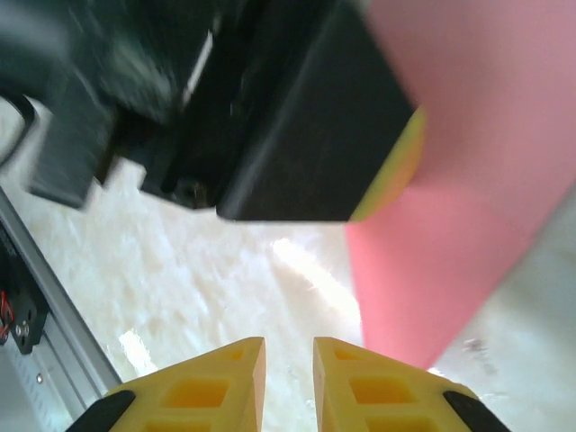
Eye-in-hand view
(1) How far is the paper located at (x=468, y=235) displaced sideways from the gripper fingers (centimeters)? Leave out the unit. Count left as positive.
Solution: -6.3
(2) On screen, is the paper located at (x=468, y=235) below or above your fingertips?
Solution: above
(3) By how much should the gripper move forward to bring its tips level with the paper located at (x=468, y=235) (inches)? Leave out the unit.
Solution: 1.6
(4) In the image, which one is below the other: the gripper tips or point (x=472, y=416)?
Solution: point (x=472, y=416)
